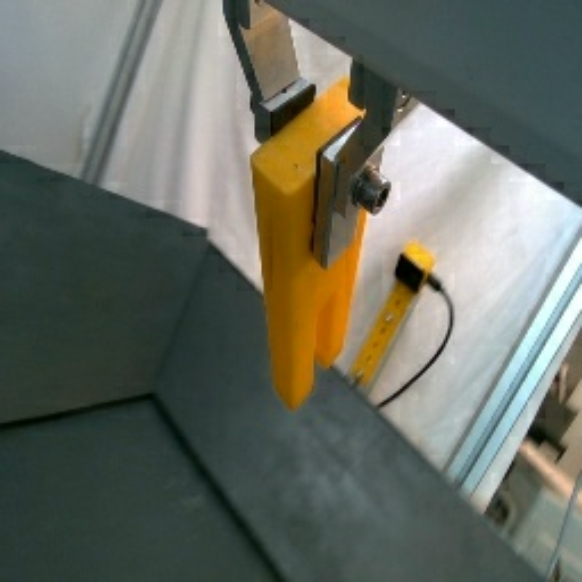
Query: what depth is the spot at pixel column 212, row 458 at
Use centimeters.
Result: 45.1 centimetres
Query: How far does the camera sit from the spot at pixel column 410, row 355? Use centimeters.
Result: 56.7 centimetres
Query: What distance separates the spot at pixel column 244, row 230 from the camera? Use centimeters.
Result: 73.2 centimetres
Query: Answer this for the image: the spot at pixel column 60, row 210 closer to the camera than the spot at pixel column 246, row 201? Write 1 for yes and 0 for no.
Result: 1
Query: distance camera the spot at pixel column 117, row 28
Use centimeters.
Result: 85.6 centimetres
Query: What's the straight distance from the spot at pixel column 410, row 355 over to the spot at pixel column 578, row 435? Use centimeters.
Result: 366.1 centimetres
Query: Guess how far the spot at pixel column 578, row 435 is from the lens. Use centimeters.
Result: 315.8 centimetres
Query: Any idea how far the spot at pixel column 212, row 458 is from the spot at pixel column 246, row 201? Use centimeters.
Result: 41.3 centimetres
